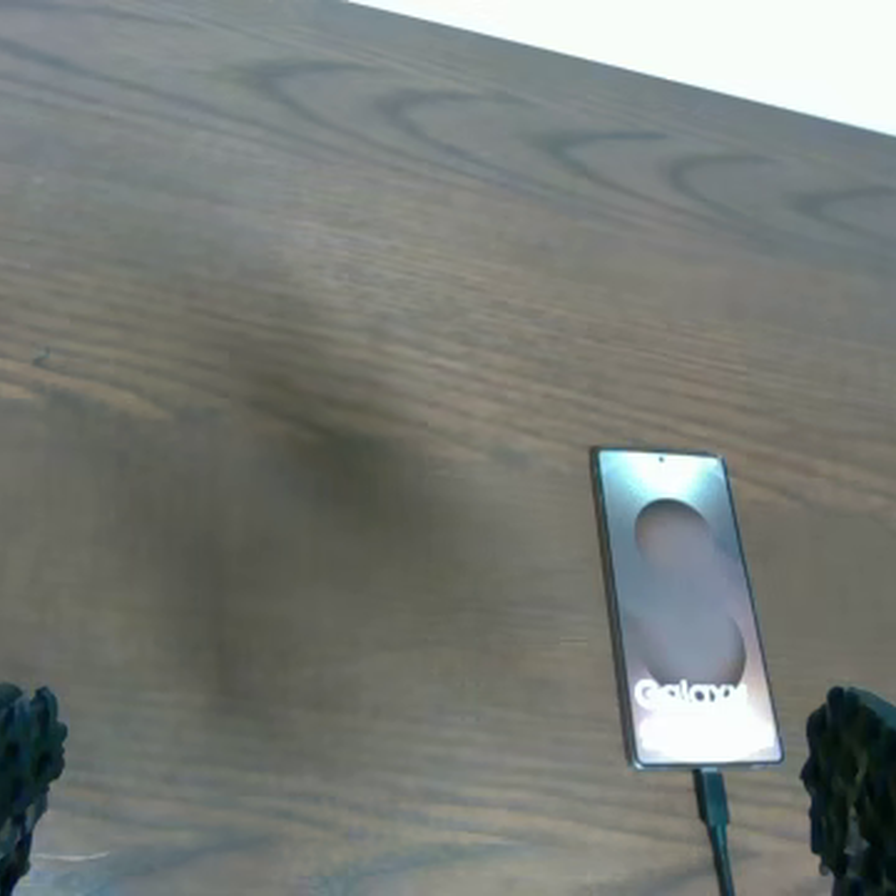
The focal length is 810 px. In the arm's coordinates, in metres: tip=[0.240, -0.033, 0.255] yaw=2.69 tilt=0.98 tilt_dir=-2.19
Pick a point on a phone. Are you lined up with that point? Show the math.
Phone: at (685, 625)
Going straight down, the gripper lands at: (266, 843)
Error right in the image ≈ 0.194 m
Error up in the image ≈ 0.101 m
Image right, in the arm's axes = (cos(yaw), sin(yaw)) = (cos(2.69), sin(2.69)) = (-0.900, 0.436)
Image up, in the arm's axes = (-sin(yaw), cos(yaw)) = (-0.436, -0.900)
Move = error right × image right + error up × image up = 0.194 × (-0.900, 0.436) + 0.101 × (-0.436, -0.900) = (-0.219, -0.006) m
Target = tip + move = (0.240, -0.033) + (-0.219, -0.006) = (0.021, -0.039) m
Distance to move = √((-0.219)² + (-0.006)²) = 0.219 m
Lined up (within 0.02 m)? 0.219 ≥ 0.02, so no
